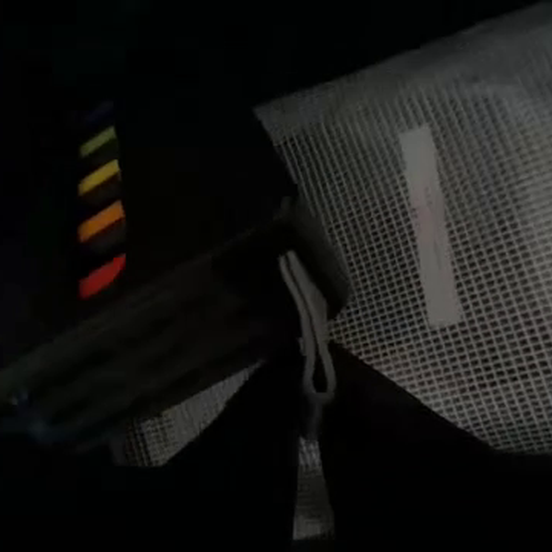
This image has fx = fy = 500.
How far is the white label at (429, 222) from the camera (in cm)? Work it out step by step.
True span ≈ 7.9 cm
Edges: (414, 129), (446, 326)
Span in pixels = √((446 - 414)² + (326 - 129)²) = 200 px
Depth = focal length · true span / span in pixels = 500 · 7.9 / 200 = 19.8 cm
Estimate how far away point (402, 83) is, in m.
0.209
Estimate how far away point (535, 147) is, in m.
0.181
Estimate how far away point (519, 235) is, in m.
0.179
